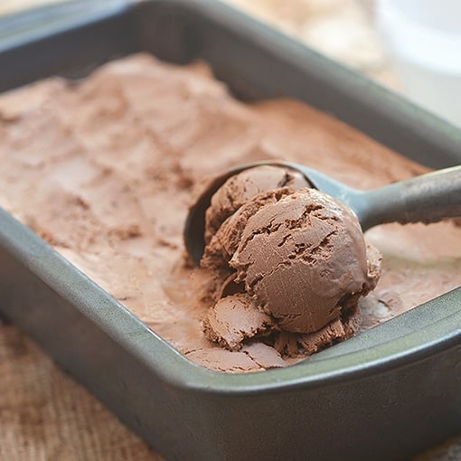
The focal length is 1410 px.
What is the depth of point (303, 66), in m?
0.58
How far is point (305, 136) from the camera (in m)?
0.57
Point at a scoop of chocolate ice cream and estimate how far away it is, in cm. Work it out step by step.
Location: (286, 261)
Edge pixels: (231, 178), (338, 339)
Size in pixels = √((338 - 231)² + (339 - 178)²) = 193 px
Real size ≈ 6.2 cm
Depth = focal length × real size / size in pixels = 1410 × 6.2 / 193 = 45.3 cm
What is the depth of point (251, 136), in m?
0.57
